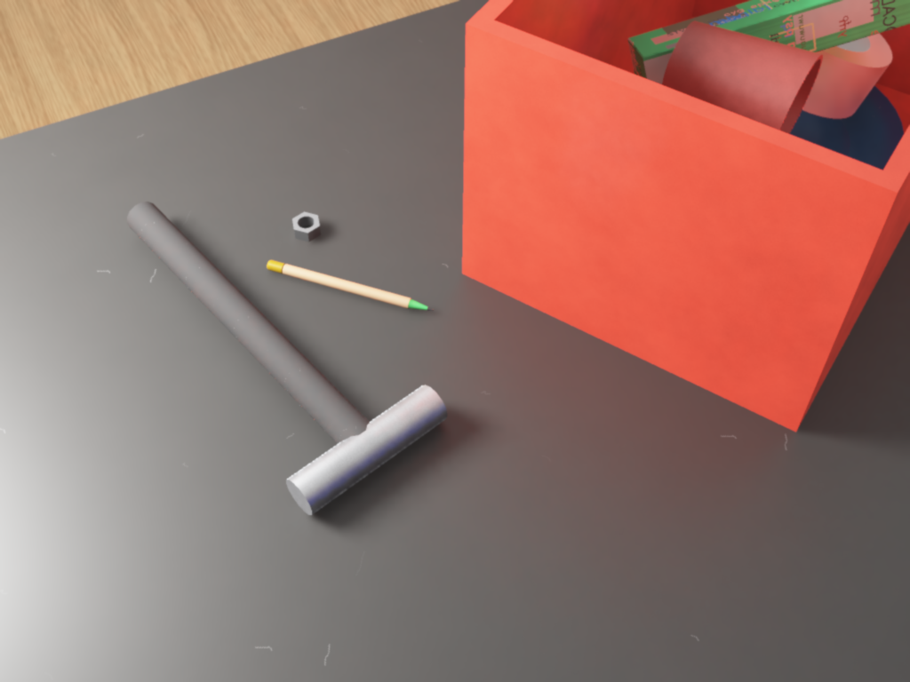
1. the depth at pixel (403,40)?
(A) 951.6 cm
(B) 451.9 cm
(C) 214.6 cm
(D) 101.9 cm
D
2. What's the z-distance of the nut at pixel (307,221) from the camera?
(A) 40.1 cm
(B) 87.6 cm
B
3. Can you tell how far the pen at pixel (345,285) is from the camera?
(A) 53.8 cm
(B) 22.5 cm
(C) 34.8 cm
(D) 83.3 cm
D
4. I'm checking: the hammer at pixel (294,373) further than 100 cm from the camera?
(A) Yes
(B) No
B
5. How far is pixel (63,275) located from the nut at pixel (307,221)?
(A) 62.4 cm
(B) 18.2 cm
(C) 33.7 cm
(D) 9.8 cm
B
6. From the camera, how far is the cup at pixel (743,74)?
(A) 42.8 cm
(B) 130.7 cm
(C) 74.8 cm
(D) 24.5 cm
C
7. Pick the farther one: pixel (371,576) or pixel (63,275).
(A) pixel (63,275)
(B) pixel (371,576)
A
8. Depth to pixel (605,194), please.
(A) 131.9 cm
(B) 71.1 cm
(C) 38.4 cm
(D) 20.7 cm
B
